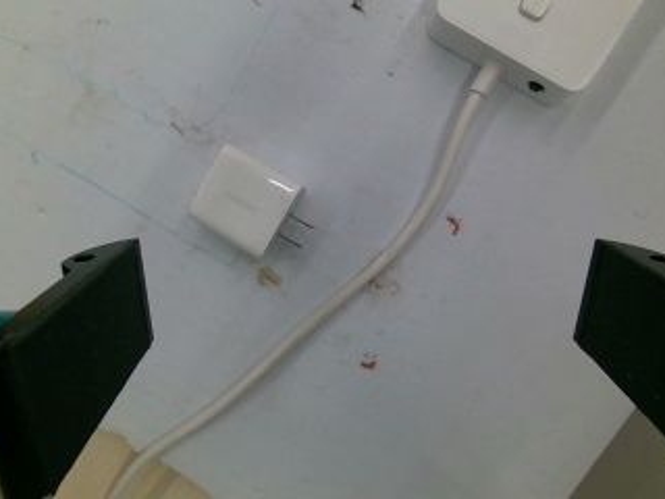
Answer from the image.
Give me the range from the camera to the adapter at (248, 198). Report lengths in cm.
That's 24.2 centimeters.
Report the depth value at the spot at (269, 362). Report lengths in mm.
It's 274 millimeters away.
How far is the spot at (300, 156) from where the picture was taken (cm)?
About 26.4 centimeters.
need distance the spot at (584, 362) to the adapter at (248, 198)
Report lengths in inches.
Roughly 8.4 inches in a straight line.
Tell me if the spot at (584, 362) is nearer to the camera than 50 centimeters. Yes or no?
yes
